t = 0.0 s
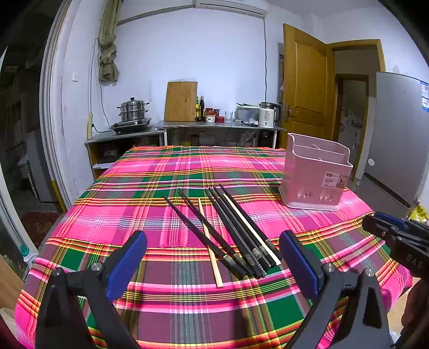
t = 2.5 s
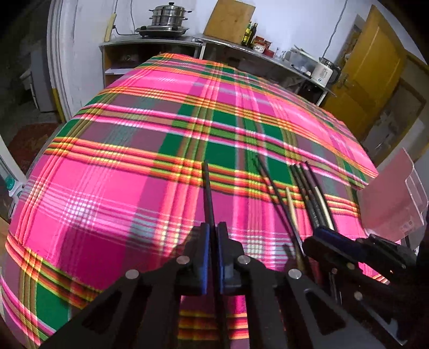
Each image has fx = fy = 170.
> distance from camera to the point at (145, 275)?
0.069 m
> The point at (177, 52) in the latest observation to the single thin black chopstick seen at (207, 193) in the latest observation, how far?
1.149 m
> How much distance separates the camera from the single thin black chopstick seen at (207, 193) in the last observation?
0.146 m
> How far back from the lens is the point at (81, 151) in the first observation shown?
1.028 m
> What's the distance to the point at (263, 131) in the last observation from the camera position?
0.225 m
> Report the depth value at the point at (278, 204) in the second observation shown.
0.161 m
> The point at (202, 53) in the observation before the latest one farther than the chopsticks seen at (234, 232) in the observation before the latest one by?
1.083 m
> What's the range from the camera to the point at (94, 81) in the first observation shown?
1.022 m
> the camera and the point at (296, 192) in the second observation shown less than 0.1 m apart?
No
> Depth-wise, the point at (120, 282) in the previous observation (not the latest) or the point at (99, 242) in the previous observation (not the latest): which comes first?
The point at (120, 282) in the previous observation (not the latest)
